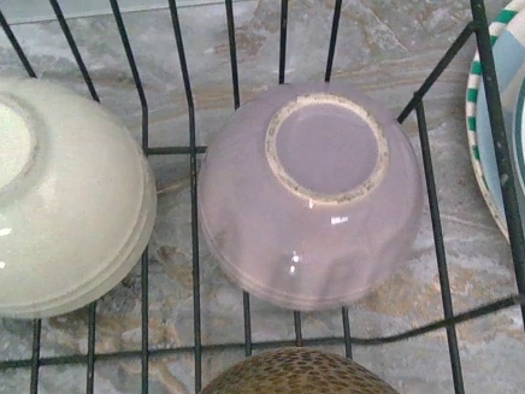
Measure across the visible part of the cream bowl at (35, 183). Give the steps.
True span ≈ 10.4 cm
Edge pixels: (36, 80), (36, 316)
Span in pixels = 316 − 80 = 236 px
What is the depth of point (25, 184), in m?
0.180
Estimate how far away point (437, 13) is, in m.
0.328
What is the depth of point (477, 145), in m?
0.281
